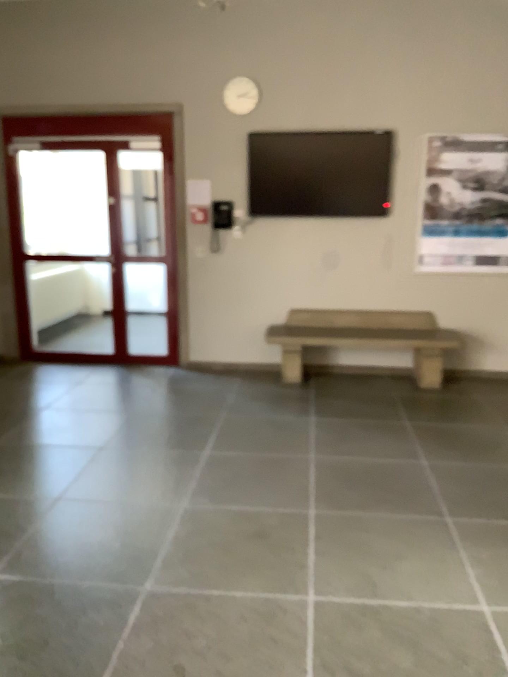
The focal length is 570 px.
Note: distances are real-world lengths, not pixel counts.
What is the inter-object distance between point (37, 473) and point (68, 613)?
1.28 meters

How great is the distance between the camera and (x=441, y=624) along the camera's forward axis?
2160 mm

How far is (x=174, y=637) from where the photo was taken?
2.09 m

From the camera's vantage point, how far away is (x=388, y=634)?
82.8 inches

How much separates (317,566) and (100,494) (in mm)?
1278

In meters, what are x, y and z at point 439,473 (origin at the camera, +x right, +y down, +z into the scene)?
(1.10, 0.84, 3.36)

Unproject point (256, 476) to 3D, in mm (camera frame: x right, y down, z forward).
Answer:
(22, 848, 3330)

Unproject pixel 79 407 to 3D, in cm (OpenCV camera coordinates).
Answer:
(-136, 60, 446)

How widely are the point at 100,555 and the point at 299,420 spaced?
1974 mm

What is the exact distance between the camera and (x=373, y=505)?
3006 mm

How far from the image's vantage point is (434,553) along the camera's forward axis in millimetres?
2600

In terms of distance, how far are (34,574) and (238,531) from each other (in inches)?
36.5

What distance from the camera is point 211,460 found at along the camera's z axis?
139 inches

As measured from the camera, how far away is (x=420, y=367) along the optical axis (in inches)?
193

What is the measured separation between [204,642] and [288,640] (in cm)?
31

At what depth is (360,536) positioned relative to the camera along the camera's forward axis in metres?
2.72

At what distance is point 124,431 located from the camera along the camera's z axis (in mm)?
4000
